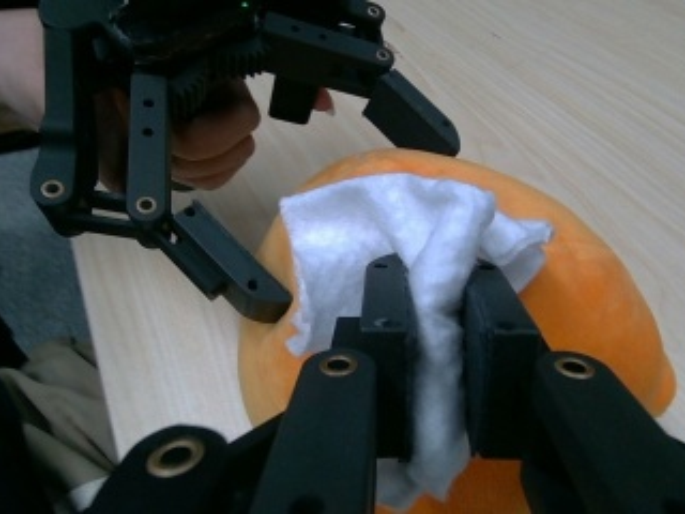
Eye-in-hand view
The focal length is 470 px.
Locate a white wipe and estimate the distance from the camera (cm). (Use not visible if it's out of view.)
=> (x=412, y=243), 10 centimetres
